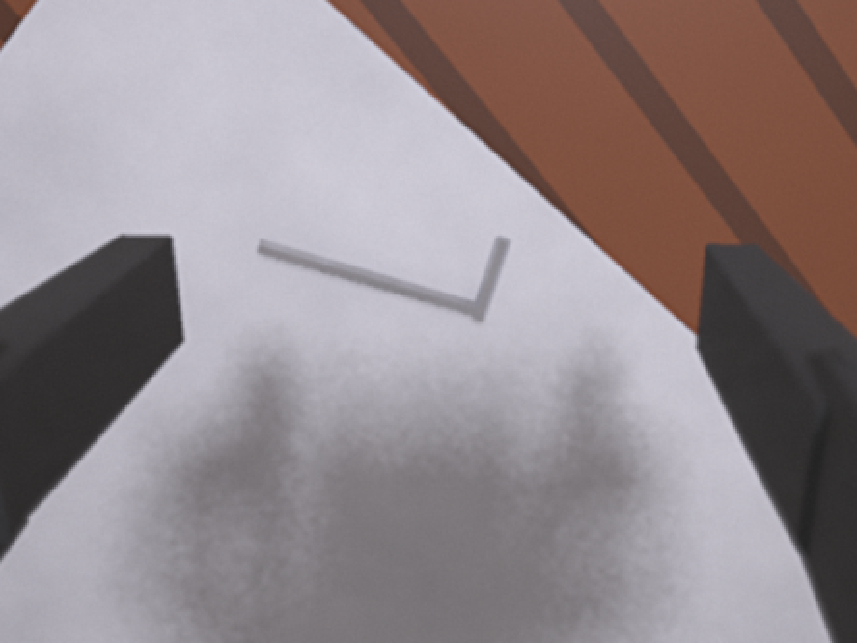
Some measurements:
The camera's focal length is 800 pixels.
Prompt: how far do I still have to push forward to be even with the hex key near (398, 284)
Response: 10.7 cm forward.

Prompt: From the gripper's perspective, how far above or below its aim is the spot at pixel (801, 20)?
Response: Nudge it 3.4 cm up.

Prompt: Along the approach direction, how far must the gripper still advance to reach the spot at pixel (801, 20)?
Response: 11.4 cm in the pointing direction.

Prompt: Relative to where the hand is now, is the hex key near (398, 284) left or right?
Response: Left, that's it.

